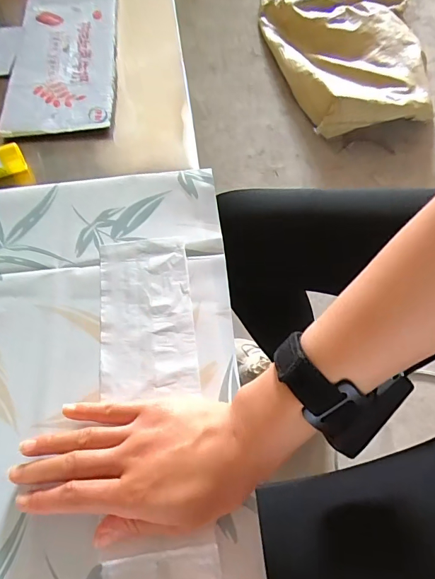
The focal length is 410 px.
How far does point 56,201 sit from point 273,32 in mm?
1318

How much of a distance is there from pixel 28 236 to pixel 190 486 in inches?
10.85

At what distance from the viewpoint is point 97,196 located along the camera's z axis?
0.418m

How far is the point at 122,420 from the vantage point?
0.302m

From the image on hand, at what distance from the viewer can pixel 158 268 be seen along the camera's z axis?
1.243 feet

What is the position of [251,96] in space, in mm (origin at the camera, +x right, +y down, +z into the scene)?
(107, -609, 1295)

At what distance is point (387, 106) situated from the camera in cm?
110.8

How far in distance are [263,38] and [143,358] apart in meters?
1.438

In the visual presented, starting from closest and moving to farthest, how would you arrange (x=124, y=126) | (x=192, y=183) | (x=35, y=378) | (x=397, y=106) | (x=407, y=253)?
(x=407, y=253), (x=35, y=378), (x=192, y=183), (x=124, y=126), (x=397, y=106)

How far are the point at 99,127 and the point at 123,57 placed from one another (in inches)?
4.95

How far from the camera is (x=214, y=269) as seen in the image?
0.382m

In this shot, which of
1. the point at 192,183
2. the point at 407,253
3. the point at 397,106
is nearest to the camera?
the point at 407,253

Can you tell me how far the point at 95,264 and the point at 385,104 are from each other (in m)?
1.036

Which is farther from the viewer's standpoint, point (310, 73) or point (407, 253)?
point (310, 73)

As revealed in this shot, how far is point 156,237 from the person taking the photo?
0.394 meters

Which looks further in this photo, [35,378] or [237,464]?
[35,378]

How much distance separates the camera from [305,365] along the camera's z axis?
0.796ft

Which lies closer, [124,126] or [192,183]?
[192,183]

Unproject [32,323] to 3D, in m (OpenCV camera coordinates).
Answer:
(-0.159, 0.029, 0.353)

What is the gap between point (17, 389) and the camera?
32.9 cm

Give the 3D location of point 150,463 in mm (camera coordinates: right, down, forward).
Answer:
(-44, 113, 267)

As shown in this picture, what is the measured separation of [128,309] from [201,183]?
6.12 inches

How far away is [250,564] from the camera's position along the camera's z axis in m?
0.273
